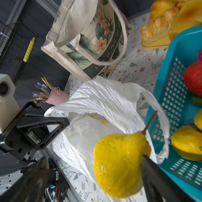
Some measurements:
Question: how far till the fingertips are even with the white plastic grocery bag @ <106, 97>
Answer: 11.3 cm

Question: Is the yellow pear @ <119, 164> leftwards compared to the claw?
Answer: no

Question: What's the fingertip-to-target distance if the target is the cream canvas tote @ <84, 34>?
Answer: 28.8 cm

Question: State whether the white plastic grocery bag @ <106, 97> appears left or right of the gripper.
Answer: right

